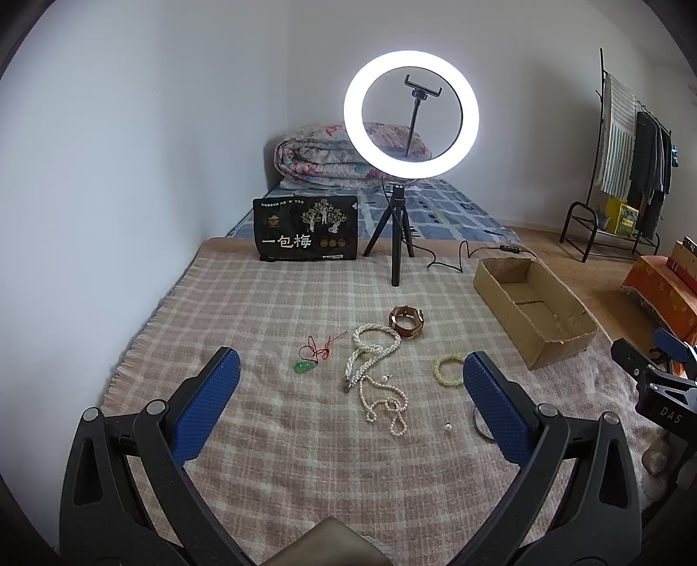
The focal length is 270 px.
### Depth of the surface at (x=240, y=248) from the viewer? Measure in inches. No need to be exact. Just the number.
26

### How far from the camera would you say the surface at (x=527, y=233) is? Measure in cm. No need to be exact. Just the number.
176

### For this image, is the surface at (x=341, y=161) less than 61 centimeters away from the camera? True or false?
False.

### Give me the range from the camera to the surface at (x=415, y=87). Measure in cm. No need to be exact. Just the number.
38

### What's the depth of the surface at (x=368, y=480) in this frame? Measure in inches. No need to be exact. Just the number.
9

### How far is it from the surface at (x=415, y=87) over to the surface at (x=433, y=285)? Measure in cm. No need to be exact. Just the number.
40

